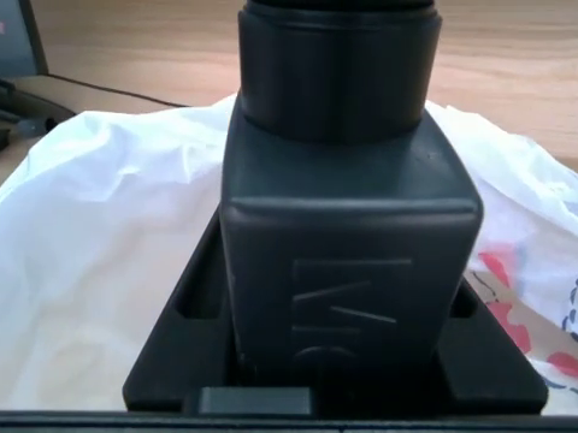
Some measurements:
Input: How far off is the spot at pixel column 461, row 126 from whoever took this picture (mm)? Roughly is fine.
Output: 212
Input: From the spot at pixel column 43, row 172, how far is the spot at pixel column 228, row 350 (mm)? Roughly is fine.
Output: 103
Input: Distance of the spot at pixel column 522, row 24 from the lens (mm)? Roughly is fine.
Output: 317
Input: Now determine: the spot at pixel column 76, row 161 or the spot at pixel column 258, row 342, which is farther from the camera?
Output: spot at pixel column 76, row 161
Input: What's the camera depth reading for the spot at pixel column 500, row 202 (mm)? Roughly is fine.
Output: 208
